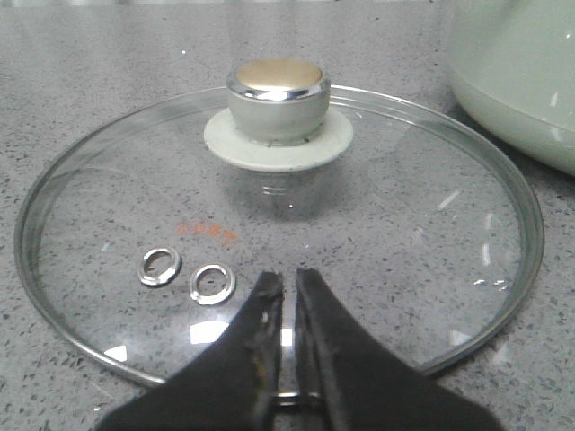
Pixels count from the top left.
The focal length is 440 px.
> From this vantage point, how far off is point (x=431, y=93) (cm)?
33.7
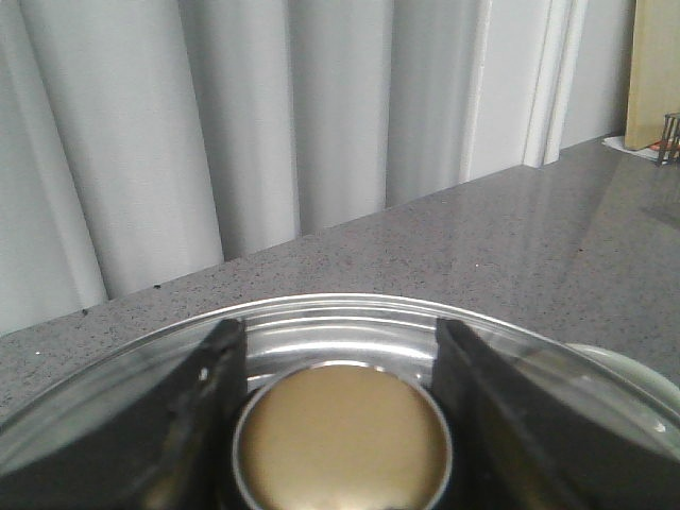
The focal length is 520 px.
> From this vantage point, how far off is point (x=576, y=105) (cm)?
80.9
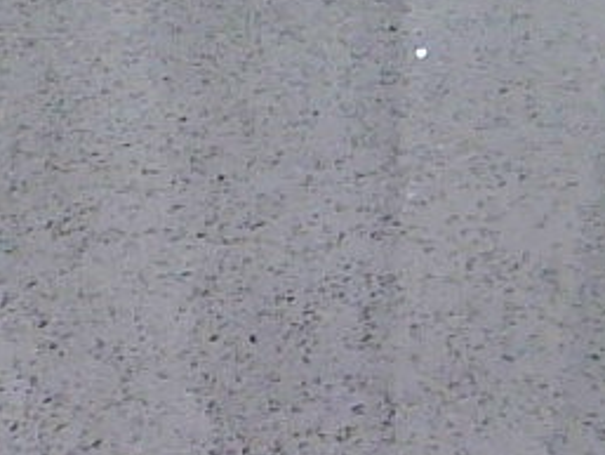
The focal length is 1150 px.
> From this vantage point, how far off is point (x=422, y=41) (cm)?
45.3
